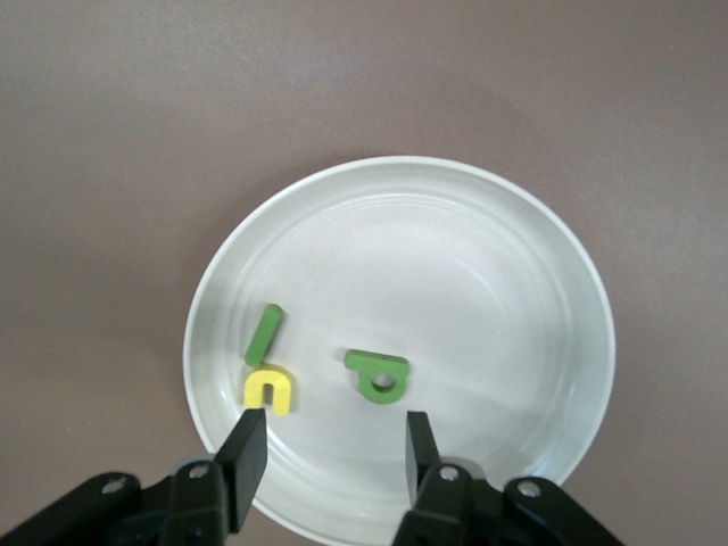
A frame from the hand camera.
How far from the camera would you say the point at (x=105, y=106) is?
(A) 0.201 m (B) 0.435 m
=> (A)
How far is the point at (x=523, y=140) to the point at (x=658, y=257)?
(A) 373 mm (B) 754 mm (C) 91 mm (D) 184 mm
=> (C)
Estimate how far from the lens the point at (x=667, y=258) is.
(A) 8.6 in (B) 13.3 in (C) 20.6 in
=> (A)
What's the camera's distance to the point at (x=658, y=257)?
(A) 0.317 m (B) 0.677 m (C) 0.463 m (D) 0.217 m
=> (D)
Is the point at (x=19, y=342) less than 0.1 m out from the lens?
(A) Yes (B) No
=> (B)
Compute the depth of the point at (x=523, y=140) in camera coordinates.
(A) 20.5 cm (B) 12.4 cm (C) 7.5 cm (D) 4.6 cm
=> (A)
